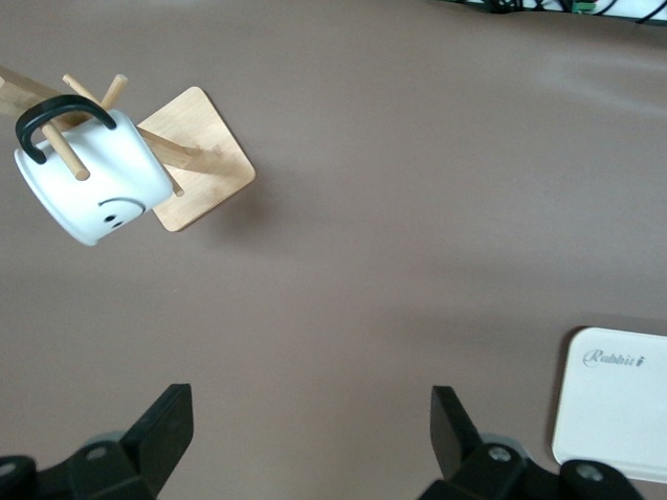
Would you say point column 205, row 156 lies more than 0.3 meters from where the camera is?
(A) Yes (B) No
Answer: (A)
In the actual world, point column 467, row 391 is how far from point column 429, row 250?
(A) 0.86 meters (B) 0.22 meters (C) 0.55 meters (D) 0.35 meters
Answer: (B)
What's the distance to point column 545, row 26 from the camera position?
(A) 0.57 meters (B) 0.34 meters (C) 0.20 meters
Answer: (A)
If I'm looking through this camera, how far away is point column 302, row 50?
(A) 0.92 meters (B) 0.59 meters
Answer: (B)
